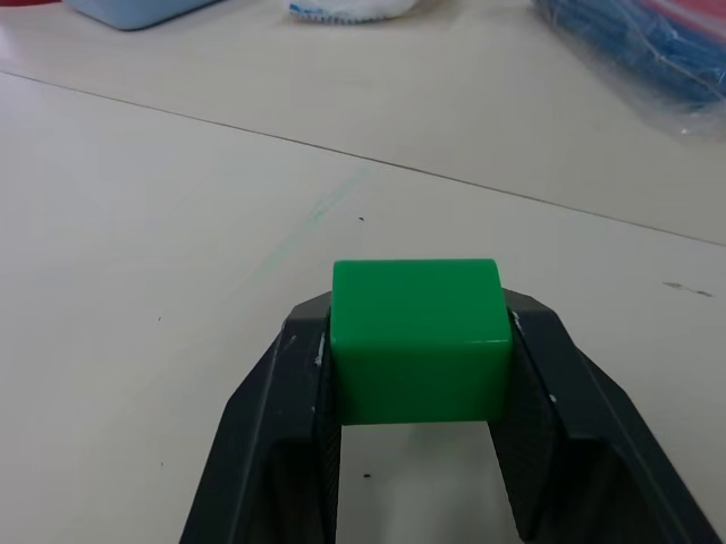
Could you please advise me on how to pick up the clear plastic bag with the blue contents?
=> Lift it gently with support from below so that the thin plastic doesn't tear.
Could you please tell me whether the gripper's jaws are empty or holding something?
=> Holding a green block
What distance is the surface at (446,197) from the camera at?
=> Roughly 6.4 inches.
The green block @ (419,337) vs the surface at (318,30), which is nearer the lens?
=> The green block @ (419,337) is in front.
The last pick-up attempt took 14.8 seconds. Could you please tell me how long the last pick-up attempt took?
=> The last pick-up attempt took 14.8 seconds.
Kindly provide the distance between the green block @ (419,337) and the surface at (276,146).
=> I get 5.9 inches.
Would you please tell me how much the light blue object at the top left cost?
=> Sorry, the photo can't show that
